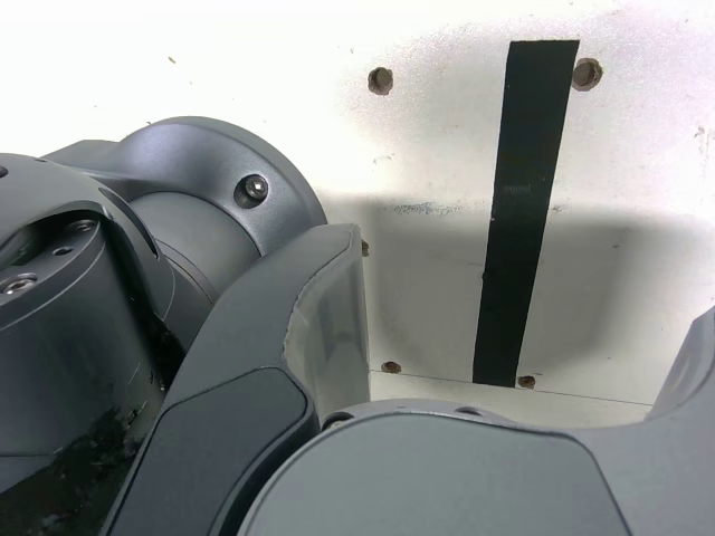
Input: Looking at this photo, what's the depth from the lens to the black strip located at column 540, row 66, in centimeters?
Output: 13.5
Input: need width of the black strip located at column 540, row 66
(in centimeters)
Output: 2.0
